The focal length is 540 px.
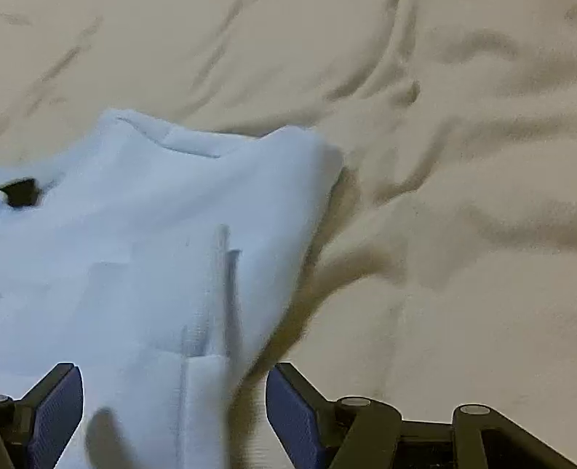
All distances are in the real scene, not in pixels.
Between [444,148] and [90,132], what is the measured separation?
0.255m

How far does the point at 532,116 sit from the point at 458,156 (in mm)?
44

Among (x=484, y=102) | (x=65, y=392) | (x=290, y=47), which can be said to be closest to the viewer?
(x=65, y=392)

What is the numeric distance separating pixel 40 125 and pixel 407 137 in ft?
1.053

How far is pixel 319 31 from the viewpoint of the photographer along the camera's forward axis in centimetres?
34.9

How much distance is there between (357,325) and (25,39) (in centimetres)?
53.7

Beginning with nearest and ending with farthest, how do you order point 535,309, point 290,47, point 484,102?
point 535,309, point 484,102, point 290,47

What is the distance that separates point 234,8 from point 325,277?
0.271 metres

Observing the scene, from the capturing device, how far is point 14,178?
375 millimetres

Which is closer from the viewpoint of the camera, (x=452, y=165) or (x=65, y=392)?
(x=65, y=392)

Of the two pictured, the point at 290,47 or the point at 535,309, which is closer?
the point at 535,309

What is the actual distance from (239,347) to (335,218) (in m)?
0.085

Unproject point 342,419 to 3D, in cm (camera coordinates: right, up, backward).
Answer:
(1.1, -3.5, -10.0)

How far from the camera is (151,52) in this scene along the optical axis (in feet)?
1.390

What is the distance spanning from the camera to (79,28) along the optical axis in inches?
20.09

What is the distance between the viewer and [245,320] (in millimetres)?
212

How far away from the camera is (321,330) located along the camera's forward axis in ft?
0.743

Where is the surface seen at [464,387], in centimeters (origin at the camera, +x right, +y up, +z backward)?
(6.8, -5.5, -19.0)

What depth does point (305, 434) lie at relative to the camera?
0.342 feet

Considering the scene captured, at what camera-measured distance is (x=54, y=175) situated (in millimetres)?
360

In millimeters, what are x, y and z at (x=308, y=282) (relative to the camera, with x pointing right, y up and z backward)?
(9, -21, -242)

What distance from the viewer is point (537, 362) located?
184 mm

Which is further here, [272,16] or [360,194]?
[272,16]
